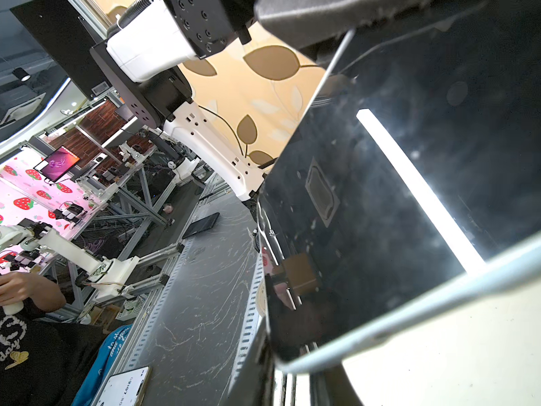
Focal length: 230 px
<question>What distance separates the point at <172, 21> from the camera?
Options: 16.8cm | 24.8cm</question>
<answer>24.8cm</answer>
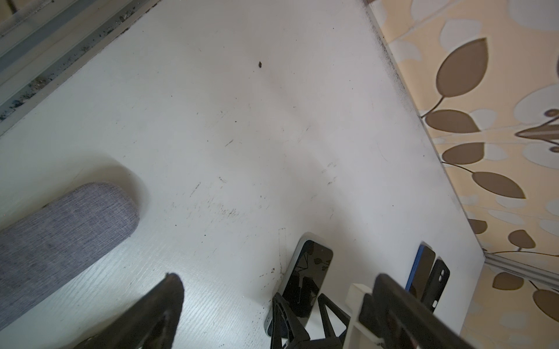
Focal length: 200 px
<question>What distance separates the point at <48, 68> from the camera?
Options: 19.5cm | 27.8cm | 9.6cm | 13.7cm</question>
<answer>19.5cm</answer>
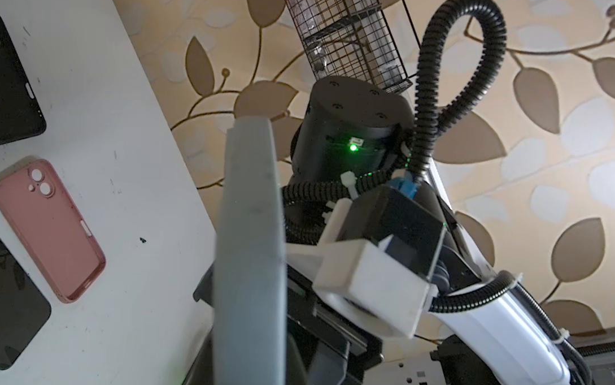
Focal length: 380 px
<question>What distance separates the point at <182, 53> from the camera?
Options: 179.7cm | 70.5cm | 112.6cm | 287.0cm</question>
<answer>70.5cm</answer>
